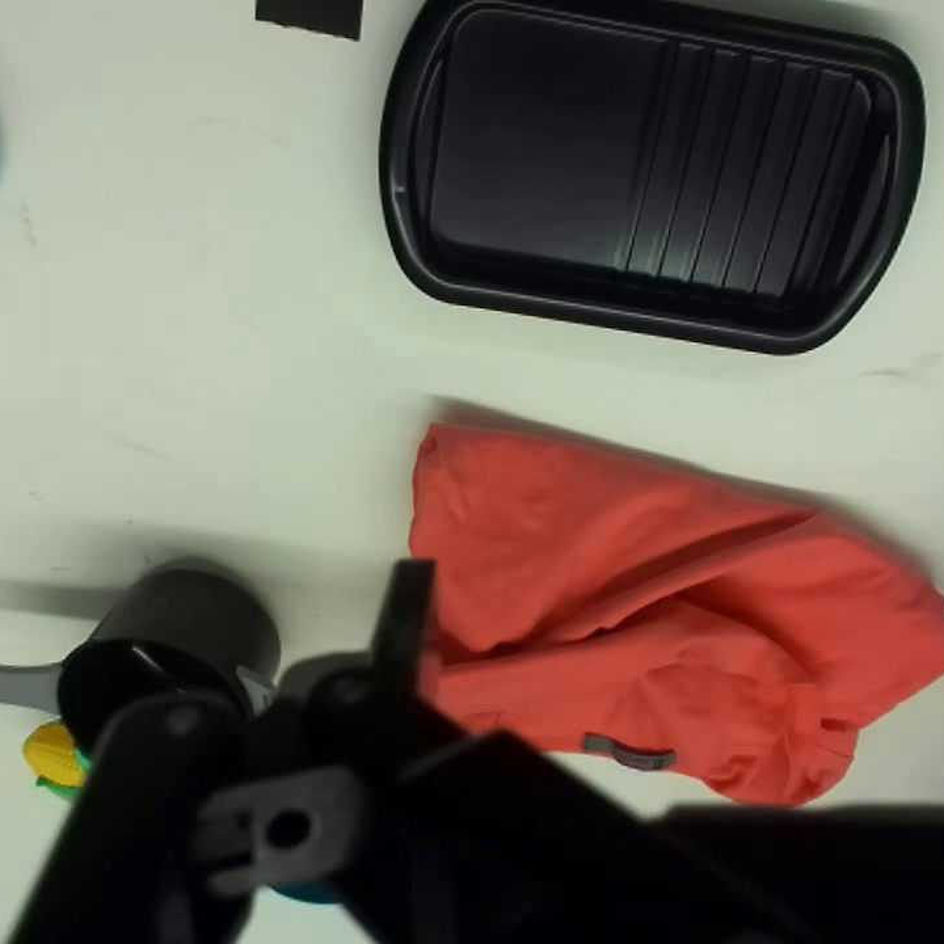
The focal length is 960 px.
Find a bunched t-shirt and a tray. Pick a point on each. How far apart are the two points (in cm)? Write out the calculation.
Bunched t-shirt: pixel (665, 591), depth ≈ 54.5 cm
Tray: pixel (640, 164), depth ≈ 47.5 cm
Gap across the image ≈ 22.1 cm
Depth gap = 54.5 - 47.5 = 7.0 cm
Distance = √(gap across the image² + depth gap²) = √(22.1² + 7.0²) = 23.2 cm
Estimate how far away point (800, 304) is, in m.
0.502
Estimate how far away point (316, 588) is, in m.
0.619
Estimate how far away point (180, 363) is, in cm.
54.6
